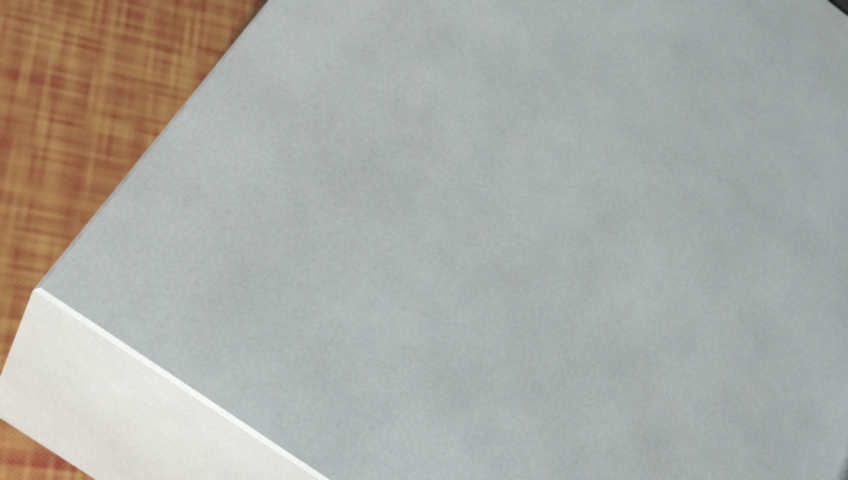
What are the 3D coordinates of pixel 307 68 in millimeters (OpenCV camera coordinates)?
(-25, -36, 250)

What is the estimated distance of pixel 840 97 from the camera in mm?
320

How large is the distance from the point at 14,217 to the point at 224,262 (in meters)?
0.09

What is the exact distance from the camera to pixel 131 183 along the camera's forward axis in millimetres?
223

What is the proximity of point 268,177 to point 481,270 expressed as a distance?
0.05 m

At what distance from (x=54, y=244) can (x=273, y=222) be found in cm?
8.8

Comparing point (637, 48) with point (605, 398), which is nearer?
point (605, 398)

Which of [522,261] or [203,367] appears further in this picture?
[522,261]

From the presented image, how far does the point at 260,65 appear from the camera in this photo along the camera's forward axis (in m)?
0.24

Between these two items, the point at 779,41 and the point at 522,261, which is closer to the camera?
the point at 522,261

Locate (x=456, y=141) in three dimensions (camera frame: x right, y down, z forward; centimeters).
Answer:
(0.7, -2.2, 25.9)

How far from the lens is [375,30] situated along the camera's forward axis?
262 mm

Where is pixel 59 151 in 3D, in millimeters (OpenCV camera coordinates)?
(-94, -23, 304)

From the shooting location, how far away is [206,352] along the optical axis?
0.706 feet

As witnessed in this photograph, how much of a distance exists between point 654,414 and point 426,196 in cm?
6.7

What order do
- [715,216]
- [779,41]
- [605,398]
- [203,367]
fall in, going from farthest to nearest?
[779,41] > [715,216] > [605,398] > [203,367]

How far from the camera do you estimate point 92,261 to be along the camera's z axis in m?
0.21

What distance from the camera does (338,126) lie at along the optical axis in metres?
0.25

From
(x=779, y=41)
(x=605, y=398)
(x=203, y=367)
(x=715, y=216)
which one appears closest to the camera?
(x=203, y=367)

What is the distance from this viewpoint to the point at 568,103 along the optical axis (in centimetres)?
27.7

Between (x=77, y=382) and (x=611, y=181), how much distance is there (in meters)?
0.13

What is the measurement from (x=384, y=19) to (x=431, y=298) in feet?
0.22

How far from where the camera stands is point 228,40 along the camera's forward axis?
13.37 inches
